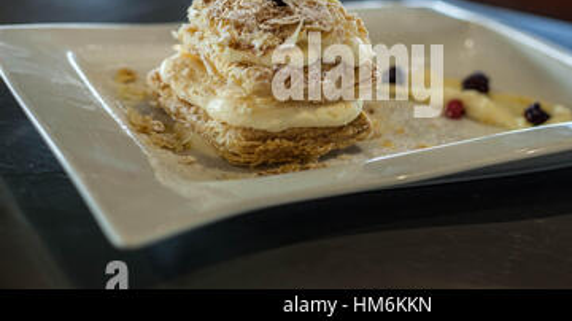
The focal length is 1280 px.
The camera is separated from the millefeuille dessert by 48.5 cm.
